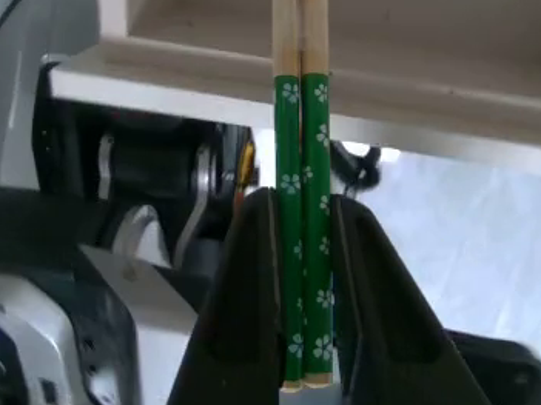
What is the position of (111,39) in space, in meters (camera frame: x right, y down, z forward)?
(-0.105, -0.108, 0.336)

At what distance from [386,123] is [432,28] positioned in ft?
0.647

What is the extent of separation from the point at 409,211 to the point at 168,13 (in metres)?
0.643

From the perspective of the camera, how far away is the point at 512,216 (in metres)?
0.914

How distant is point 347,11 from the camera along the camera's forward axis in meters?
0.448

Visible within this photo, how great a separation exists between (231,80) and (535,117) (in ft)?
0.639

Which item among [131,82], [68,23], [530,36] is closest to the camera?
[131,82]

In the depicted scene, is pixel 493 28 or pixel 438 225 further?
pixel 438 225

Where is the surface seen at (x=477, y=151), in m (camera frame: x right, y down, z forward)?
(0.124, -0.030, 0.305)

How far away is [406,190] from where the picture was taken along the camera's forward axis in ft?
2.975

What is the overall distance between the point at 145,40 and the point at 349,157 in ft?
1.426

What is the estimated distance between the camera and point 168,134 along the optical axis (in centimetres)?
70.1

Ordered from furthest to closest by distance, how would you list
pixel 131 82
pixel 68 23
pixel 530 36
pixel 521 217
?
pixel 521 217, pixel 68 23, pixel 530 36, pixel 131 82

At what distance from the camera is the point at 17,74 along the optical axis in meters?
0.643

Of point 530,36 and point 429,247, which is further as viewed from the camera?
point 429,247

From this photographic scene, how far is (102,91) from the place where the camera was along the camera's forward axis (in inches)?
12.21

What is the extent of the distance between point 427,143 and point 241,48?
14.9cm

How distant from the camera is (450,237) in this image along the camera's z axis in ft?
3.132

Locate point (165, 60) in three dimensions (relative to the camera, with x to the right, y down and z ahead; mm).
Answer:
(-68, -92, 331)

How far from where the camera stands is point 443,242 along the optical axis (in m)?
0.963

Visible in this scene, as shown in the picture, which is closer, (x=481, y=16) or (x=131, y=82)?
(x=131, y=82)

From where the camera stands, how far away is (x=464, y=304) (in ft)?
3.425

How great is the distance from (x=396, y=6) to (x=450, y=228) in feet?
1.938
